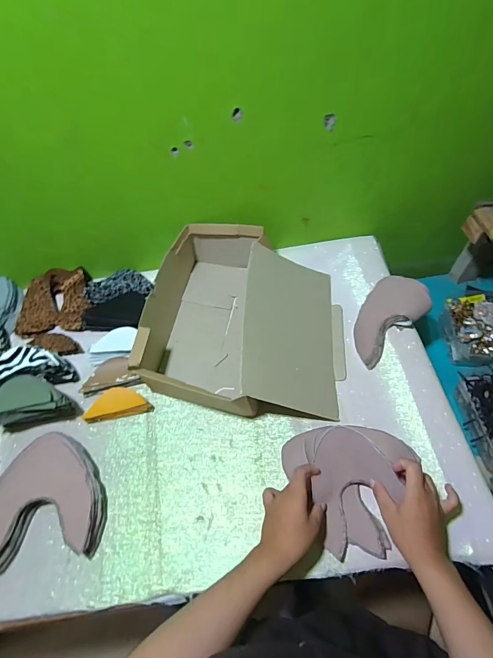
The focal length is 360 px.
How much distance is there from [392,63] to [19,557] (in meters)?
0.903

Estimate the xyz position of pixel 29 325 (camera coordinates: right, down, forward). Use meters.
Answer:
(-0.434, -0.007, 0.729)

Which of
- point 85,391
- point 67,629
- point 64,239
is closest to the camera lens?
point 85,391

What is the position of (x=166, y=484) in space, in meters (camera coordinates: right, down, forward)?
(-0.128, 0.248, 0.582)

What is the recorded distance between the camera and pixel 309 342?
677 mm

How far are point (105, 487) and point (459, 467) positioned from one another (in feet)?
1.797

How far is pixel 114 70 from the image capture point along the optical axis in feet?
1.580

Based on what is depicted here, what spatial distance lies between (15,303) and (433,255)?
0.995 m

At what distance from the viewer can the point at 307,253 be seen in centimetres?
79.4

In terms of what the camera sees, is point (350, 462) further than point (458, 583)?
Yes

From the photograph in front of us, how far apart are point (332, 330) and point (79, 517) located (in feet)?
1.702

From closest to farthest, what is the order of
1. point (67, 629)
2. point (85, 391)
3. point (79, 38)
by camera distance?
1. point (79, 38)
2. point (85, 391)
3. point (67, 629)

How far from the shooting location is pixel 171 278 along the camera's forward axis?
69.9 centimetres

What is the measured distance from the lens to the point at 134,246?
771 mm

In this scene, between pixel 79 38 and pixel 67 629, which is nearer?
pixel 79 38

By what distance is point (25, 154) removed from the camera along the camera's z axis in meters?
0.605

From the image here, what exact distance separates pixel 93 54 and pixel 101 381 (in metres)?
0.489

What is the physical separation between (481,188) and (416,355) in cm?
42.7

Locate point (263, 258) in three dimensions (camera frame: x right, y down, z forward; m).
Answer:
(0.033, -0.135, 0.702)

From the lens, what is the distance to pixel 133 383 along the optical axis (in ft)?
2.152

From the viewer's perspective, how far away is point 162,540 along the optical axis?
53.8 centimetres

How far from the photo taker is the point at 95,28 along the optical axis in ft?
1.438

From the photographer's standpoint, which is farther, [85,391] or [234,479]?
[85,391]
